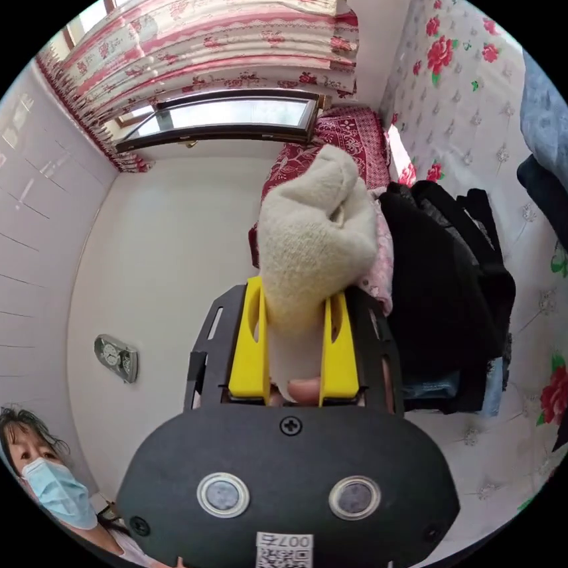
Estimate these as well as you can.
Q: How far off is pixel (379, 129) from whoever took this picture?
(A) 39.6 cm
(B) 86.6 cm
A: B
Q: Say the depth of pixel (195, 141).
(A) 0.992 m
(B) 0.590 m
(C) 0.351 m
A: A
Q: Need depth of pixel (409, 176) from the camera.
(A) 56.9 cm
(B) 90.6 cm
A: A
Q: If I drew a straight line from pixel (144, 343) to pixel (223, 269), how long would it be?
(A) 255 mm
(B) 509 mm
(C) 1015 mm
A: C
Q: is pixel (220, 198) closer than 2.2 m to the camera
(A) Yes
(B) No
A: A
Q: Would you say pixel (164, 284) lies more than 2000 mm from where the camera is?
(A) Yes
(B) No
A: B
